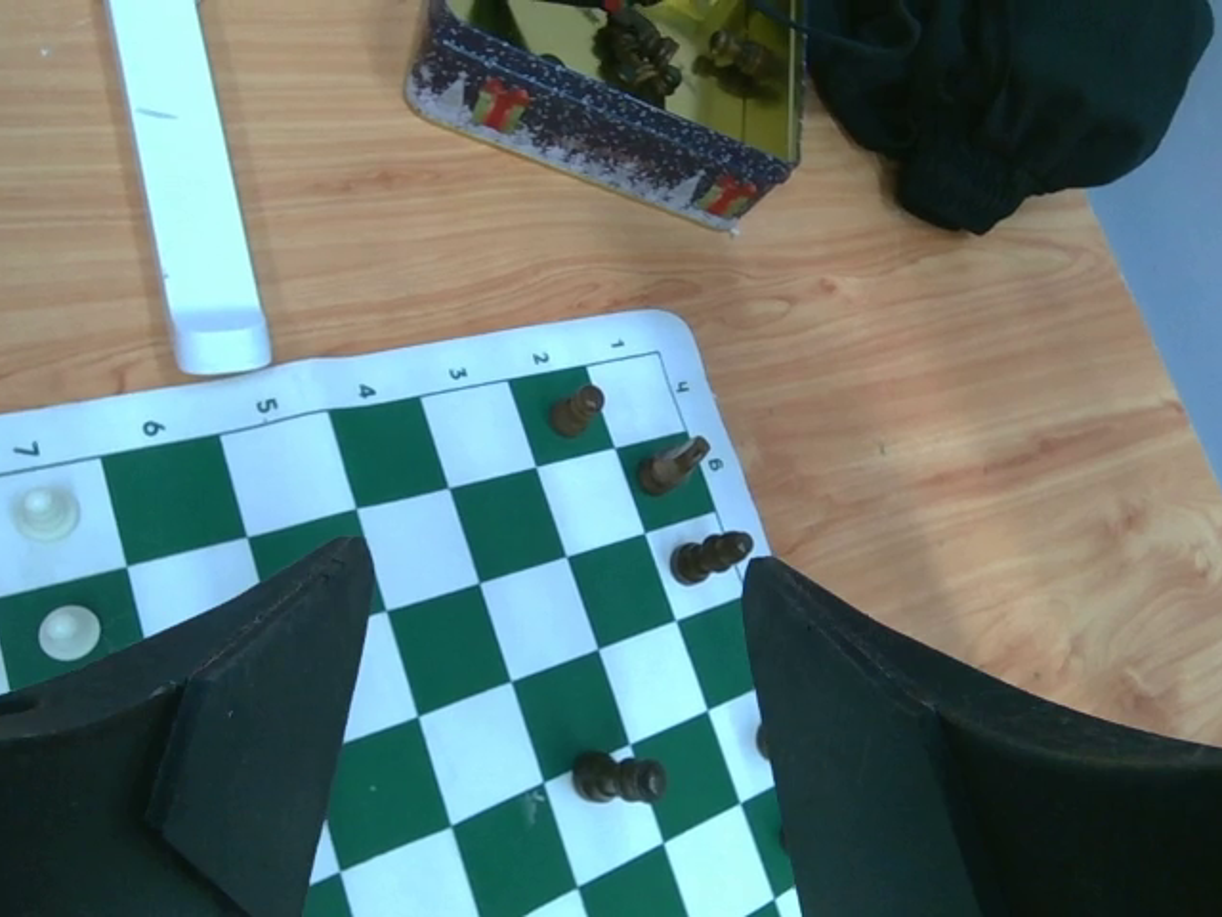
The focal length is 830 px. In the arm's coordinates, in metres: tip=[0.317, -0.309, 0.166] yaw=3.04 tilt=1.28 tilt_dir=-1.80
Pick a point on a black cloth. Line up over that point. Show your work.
Black cloth: pixel (1012, 96)
Spot straight below the gripper: (383, 670)
Offset right in the picture ≈ 0.266 m
Offset up in the picture ≈ 0.287 m
Picture right, in the arm's axes = (cos(yaw), sin(yaw)) = (cos(3.04), sin(3.04)) = (-0.995, 0.101)
Picture up, in the arm's axes = (-sin(yaw), cos(yaw)) = (-0.101, -0.995)
Move = offset right * picture right + offset up * picture up = 0.266 * (-0.995, 0.101) + 0.287 * (-0.101, -0.995) = (-0.294, -0.259) m
New position = tip + move = (0.317, -0.309) + (-0.294, -0.259) = (0.023, -0.568) m
Distance to move = sqrt((-0.294)^2 + (-0.259)^2) = 0.392 m
Lined up already (within 0.02 m)? 0.392 >= 0.02, so no
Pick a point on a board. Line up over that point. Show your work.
Board: pixel (547, 654)
Spot straight below the gripper: (383, 670)
Offset right in the picture ≈ 0.059 m
Offset up in the picture ≈ 0.011 m
Picture right, in the arm's axes = (cos(yaw), sin(yaw)) = (cos(3.04), sin(3.04)) = (-0.995, 0.101)
Picture up, in the arm's axes = (-sin(yaw), cos(yaw)) = (-0.101, -0.995)
Move = offset right * picture right + offset up * picture up = 0.059 * (-0.995, 0.101) + 0.011 * (-0.101, -0.995) = (-0.060, -0.005) m
New position = tip + move = (0.317, -0.309) + (-0.060, -0.005) = (0.257, -0.314) m
Distance to move = sqrt((-0.060)^2 + (-0.005)^2) = 0.060 m
Lined up already (within 0.02 m)? 0.060 >= 0.02, so no
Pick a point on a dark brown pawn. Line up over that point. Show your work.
Dark brown pawn: pixel (665, 469)
Spot straight below the gripper: (383, 670)
Offset right in the picture ≈ 0.097 m
Offset up in the picture ≈ 0.082 m
Picture right, in the arm's axes = (cos(yaw), sin(yaw)) = (cos(3.04), sin(3.04)) = (-0.995, 0.101)
Picture up, in the arm's axes = (-sin(yaw), cos(yaw)) = (-0.101, -0.995)
Move = offset right * picture right + offset up * picture up = 0.097 * (-0.995, 0.101) + 0.082 * (-0.101, -0.995) = (-0.105, -0.072) m
New position = tip + move = (0.317, -0.309) + (-0.105, -0.072) = (0.212, -0.381) m
Distance to move = sqrt((-0.105)^2 + (-0.072)^2) = 0.127 m
Lined up already (within 0.02 m)? 0.127 >= 0.02, so no
